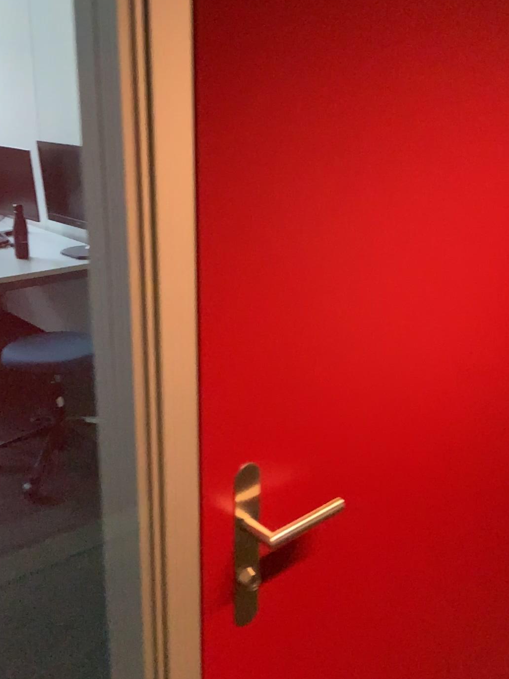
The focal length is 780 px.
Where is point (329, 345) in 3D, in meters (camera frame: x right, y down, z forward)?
(0.10, 0.01, 1.03)

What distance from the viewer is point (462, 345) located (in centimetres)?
124

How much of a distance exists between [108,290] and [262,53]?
30 cm

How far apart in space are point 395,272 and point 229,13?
0.44 meters

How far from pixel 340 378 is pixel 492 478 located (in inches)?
20.4

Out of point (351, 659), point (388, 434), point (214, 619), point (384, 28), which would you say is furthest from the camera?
point (351, 659)

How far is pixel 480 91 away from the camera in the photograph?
1.10m

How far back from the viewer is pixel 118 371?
0.84m

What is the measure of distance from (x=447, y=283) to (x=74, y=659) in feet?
5.46

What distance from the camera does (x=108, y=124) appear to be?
2.53ft

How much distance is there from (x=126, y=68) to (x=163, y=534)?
1.72 ft

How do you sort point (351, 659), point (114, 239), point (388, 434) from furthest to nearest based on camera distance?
point (351, 659) → point (388, 434) → point (114, 239)

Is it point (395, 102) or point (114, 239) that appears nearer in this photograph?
point (114, 239)

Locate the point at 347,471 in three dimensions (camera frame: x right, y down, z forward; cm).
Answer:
(13, 19, 113)

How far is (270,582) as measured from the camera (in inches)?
42.3

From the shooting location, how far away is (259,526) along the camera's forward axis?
3.34 feet

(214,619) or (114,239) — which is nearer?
(114,239)

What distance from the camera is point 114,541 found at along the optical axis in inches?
36.2

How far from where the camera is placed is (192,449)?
911 millimetres

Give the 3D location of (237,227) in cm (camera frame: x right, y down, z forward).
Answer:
(-2, -12, 87)

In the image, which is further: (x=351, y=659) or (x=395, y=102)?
(x=351, y=659)

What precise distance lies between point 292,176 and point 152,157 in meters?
0.19

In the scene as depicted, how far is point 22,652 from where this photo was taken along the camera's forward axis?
2.26 metres
